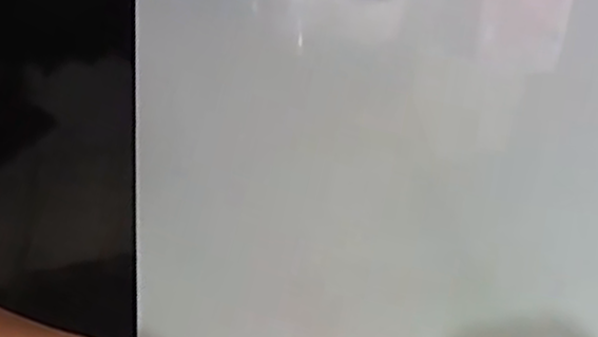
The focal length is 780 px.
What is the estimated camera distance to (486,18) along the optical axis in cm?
97.1

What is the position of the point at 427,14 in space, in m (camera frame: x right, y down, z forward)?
(0.169, -0.202, 1.014)

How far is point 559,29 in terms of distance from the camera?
942 millimetres

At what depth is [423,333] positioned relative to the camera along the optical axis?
568 mm

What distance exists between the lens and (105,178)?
7.069 feet

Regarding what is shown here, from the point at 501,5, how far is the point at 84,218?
1.475 meters

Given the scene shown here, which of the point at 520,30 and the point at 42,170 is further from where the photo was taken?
the point at 42,170

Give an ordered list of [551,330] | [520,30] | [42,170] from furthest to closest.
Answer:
1. [42,170]
2. [520,30]
3. [551,330]

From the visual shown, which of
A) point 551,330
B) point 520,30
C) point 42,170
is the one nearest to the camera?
point 551,330

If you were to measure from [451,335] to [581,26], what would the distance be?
52.1cm

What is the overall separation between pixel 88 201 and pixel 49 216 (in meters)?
0.106

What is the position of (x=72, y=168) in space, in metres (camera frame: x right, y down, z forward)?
(-0.616, -0.001, 2.146)

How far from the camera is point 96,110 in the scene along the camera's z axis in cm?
226.5

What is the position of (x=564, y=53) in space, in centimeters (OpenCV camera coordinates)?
(33.2, -14.4, 96.4)

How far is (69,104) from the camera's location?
7.397 ft

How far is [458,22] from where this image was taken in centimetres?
100.1

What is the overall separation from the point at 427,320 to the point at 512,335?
0.060 meters

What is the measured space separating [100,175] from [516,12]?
1466 millimetres

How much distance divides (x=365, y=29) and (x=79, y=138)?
1.440m

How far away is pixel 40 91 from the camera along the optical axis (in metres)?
2.233

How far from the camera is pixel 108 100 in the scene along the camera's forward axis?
2.318 metres

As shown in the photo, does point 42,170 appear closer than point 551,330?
No
